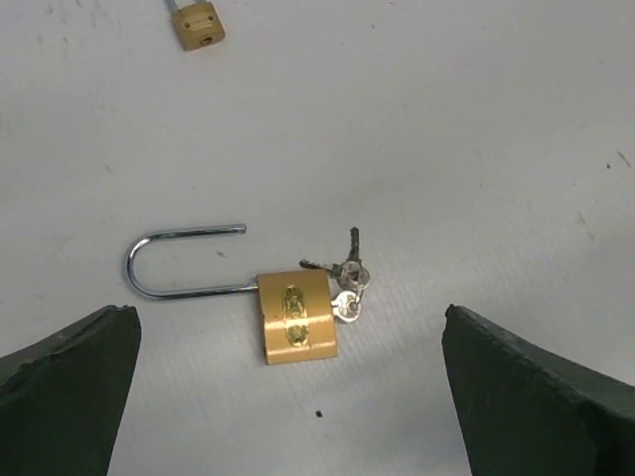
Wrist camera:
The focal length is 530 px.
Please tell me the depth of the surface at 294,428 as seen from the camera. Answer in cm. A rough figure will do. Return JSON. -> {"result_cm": 32}
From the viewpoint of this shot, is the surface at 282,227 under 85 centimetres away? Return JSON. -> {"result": true}
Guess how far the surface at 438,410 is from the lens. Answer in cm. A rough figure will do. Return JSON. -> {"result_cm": 34}
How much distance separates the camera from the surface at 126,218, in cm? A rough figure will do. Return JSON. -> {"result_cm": 33}
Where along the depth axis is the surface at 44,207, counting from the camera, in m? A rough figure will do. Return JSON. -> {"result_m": 0.32}
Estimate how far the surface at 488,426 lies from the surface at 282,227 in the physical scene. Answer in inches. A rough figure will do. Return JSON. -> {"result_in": 10}
